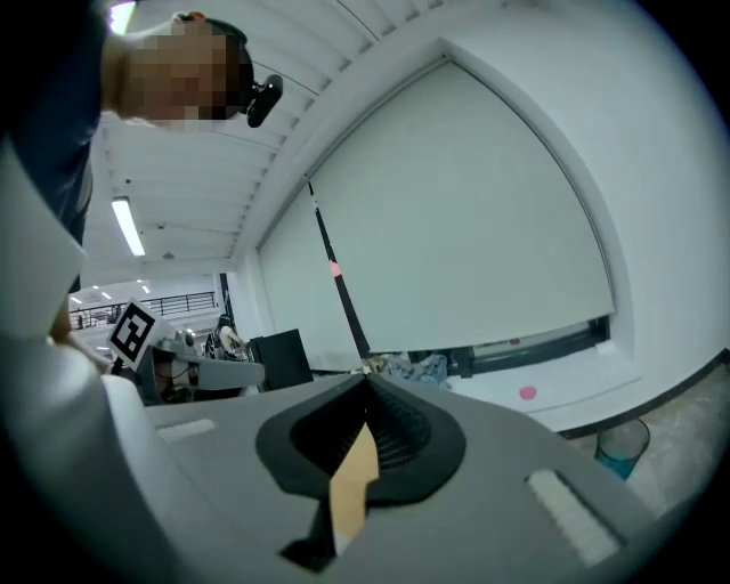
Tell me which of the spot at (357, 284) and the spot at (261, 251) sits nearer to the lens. the spot at (357, 284)
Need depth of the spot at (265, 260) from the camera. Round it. 2.5m, roughly.
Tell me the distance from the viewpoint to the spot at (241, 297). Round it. I'd estimate 3.1m.
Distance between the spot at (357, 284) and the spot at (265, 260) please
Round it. Best guess: 1.9m.
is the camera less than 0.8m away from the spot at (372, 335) no
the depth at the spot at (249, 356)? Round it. Approximately 1.2m.
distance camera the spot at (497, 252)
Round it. It's about 0.8m away.
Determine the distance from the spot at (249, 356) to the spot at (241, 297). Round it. Looks like 2.5m.
